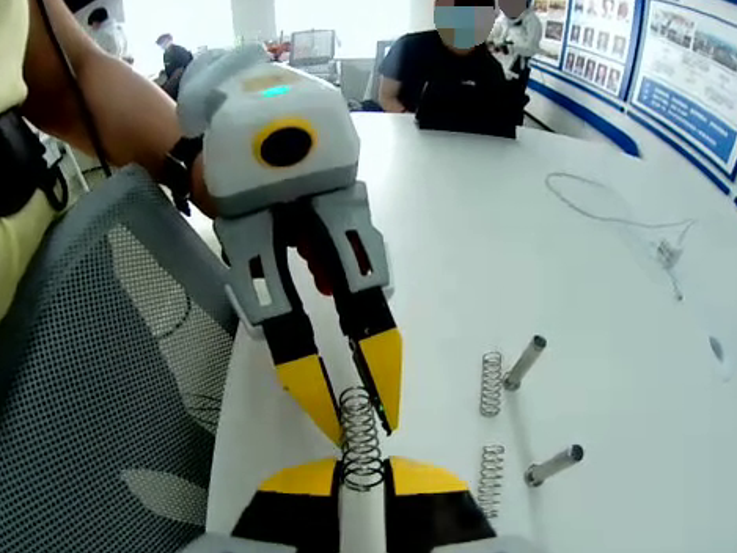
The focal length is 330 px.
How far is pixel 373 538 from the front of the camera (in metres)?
0.16

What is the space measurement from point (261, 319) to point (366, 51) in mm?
2510

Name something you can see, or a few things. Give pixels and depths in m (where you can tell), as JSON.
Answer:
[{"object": "seated person", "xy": [461, 66], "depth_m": 0.865}, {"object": "spring", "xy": [359, 442]}]

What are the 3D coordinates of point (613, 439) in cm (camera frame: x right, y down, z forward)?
(20.7, 13.0, 19.6)

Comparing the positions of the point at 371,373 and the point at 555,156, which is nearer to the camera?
the point at 371,373

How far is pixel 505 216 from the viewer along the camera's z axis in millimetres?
413

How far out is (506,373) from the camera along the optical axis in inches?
9.71

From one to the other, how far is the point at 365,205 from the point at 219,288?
180 millimetres

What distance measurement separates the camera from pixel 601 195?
1.641 ft

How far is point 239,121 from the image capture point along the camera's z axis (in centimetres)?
11.4

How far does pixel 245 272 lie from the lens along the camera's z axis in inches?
6.03

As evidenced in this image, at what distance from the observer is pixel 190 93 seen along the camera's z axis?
0.12 metres

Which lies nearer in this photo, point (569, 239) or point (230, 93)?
point (230, 93)

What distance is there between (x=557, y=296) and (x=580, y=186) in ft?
1.13

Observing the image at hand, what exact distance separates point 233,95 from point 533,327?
0.964ft

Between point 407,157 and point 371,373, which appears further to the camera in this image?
point 407,157

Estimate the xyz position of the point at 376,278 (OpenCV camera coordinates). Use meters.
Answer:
(0.004, 0.001, 0.161)

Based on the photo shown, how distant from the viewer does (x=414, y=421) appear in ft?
0.72
